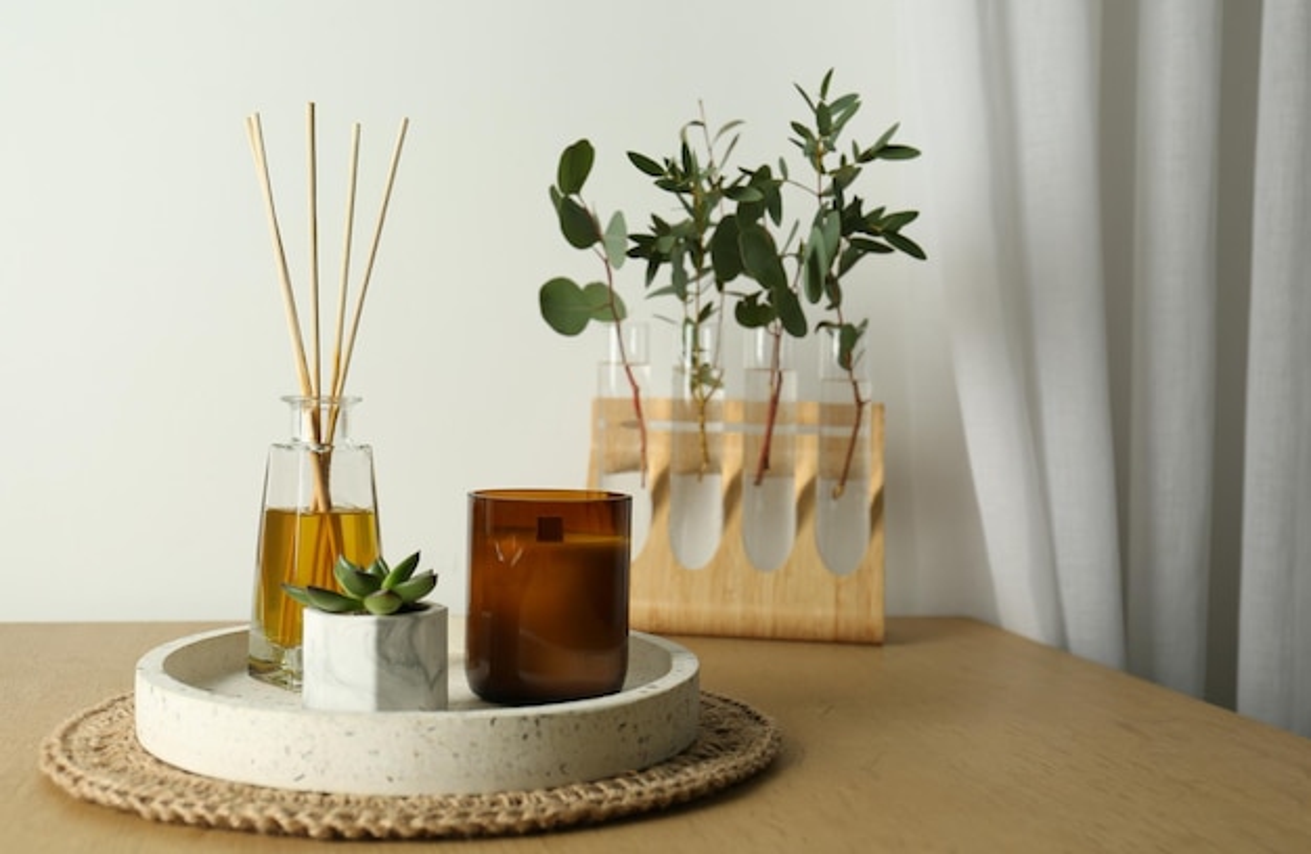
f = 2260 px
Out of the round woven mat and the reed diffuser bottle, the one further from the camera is the reed diffuser bottle.
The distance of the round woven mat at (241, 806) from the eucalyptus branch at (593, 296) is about 1.8ft.
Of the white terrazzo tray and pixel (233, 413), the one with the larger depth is pixel (233, 413).
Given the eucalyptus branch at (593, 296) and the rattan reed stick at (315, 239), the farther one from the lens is the eucalyptus branch.
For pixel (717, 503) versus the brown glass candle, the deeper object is pixel (717, 503).
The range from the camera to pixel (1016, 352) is 4.9ft.
